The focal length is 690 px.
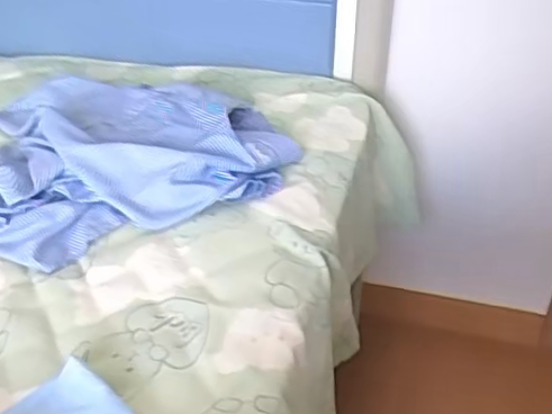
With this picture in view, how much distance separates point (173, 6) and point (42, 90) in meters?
0.28

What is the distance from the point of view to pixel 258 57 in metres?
1.31

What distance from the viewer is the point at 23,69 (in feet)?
3.93

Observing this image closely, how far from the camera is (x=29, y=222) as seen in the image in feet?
2.69

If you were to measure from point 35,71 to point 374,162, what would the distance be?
603 mm

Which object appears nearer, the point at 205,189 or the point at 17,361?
the point at 17,361

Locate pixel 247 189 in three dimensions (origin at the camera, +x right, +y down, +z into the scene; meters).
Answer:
(-0.035, -0.021, 0.856)

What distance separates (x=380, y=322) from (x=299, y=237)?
755 millimetres

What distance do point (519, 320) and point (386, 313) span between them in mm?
275

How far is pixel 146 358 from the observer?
25.82 inches

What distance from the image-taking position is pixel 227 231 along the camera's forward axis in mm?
820

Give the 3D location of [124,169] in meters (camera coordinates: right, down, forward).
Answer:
(-0.186, -0.046, 0.846)

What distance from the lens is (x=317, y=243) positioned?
0.81 m

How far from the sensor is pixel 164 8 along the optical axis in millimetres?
1218

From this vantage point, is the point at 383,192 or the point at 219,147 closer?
the point at 219,147

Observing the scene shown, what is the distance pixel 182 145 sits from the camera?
0.89 meters

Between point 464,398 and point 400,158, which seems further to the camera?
point 464,398

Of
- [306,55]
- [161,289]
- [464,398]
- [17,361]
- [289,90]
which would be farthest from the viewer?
[464,398]

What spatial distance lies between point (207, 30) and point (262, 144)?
17.57 inches

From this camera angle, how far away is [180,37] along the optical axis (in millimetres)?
1290

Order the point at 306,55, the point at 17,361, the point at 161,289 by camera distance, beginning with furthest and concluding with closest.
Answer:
the point at 306,55 > the point at 161,289 > the point at 17,361

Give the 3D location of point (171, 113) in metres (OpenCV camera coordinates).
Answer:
(-0.146, -0.131, 0.965)
